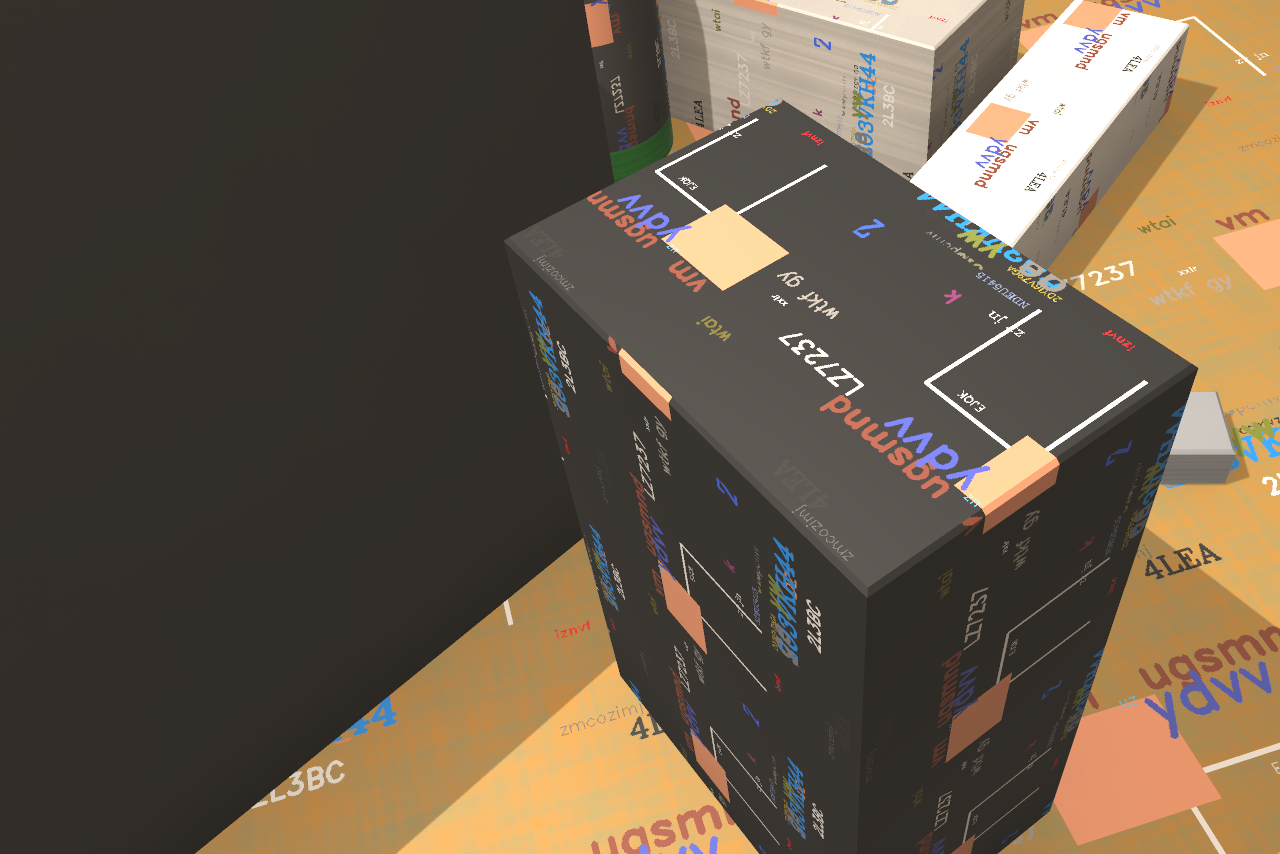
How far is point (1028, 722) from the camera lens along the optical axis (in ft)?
0.763

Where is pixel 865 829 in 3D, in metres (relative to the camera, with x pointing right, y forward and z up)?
(0.041, 0.213, -0.073)

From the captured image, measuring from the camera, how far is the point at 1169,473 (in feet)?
1.139

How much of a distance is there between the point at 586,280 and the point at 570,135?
0.085m

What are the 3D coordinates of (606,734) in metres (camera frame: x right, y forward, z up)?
(-0.009, 0.320, -0.084)

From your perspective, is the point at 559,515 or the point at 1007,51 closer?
the point at 559,515

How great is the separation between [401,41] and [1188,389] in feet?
0.513

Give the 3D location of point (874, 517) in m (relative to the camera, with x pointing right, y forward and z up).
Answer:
(0.032, 0.161, -0.012)

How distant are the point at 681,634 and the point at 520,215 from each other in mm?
105

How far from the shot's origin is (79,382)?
0.219m

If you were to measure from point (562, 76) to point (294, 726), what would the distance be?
183mm

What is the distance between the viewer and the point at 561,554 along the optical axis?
0.361 m

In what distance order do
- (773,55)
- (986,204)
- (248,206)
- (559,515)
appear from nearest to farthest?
(248,206) → (559,515) → (986,204) → (773,55)

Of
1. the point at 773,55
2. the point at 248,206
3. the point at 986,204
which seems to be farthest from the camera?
the point at 773,55

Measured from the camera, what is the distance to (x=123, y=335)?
220 millimetres

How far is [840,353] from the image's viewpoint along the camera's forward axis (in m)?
0.183

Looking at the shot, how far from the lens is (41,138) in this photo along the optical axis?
19.2cm

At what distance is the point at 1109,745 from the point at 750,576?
161 mm

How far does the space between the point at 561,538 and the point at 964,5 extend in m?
0.237

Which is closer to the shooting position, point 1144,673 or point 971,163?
point 1144,673

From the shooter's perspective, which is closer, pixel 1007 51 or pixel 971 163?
pixel 971 163

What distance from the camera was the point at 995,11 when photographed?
1.398 ft

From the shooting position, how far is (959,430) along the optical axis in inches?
6.68
